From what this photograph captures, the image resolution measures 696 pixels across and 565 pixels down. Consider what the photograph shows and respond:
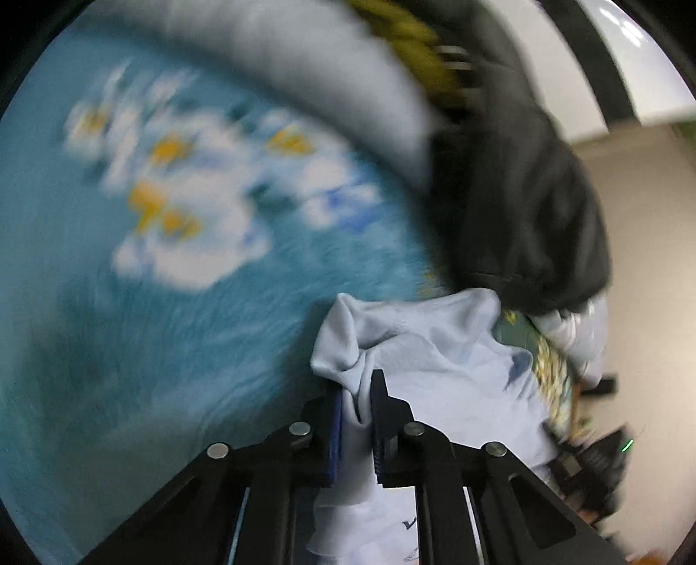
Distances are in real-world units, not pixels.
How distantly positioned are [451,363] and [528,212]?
0.420 ft

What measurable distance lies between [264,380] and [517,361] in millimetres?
261

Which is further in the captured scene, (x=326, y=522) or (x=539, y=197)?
(x=539, y=197)

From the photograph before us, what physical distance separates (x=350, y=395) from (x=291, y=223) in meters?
0.09

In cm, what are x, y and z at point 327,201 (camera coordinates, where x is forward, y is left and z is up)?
(15.5, 1.5, 6.3)

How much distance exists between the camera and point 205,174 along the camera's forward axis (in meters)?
0.11

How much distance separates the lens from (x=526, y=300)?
203 mm

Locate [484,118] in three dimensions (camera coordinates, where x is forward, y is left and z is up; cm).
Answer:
(13.1, -8.9, 12.4)

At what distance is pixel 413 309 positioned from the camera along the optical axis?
0.15 meters

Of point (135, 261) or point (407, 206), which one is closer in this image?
point (135, 261)

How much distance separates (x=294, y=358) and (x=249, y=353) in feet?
0.08

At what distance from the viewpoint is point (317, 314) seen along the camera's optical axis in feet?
0.46

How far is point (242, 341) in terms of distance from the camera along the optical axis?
11.6 centimetres

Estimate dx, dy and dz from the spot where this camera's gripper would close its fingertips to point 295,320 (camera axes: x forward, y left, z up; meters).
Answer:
(0.003, 0.028, 0.026)

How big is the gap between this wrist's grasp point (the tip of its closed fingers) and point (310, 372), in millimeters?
21

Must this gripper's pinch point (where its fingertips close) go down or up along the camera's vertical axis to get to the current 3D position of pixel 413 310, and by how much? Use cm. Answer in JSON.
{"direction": "up", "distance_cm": 3.1}

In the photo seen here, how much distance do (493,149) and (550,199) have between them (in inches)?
2.48

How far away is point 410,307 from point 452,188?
0.09 meters

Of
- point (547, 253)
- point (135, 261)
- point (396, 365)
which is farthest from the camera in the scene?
point (547, 253)

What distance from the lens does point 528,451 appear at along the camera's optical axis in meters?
0.23

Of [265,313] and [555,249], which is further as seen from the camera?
[555,249]

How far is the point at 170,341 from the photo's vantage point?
3.80 inches

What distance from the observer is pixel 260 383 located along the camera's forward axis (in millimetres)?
117

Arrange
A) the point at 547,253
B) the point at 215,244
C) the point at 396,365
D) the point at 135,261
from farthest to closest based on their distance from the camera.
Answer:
the point at 547,253 → the point at 396,365 → the point at 215,244 → the point at 135,261

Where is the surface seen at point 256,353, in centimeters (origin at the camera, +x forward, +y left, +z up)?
(11.9, 4.5, -2.3)

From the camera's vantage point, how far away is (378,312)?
0.458 ft

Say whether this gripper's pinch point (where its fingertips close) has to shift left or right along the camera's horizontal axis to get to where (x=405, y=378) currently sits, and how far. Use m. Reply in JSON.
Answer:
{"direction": "right", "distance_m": 0.033}
